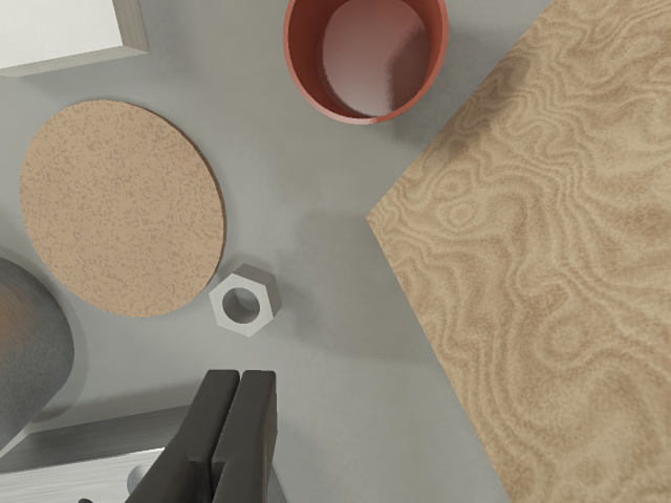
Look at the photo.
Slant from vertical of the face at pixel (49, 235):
90°
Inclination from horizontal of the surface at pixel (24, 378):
84°
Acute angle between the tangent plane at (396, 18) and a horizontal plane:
0°
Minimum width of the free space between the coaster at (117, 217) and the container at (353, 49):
6cm
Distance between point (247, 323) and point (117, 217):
7cm
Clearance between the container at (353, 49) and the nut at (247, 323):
7cm
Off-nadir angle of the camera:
19°
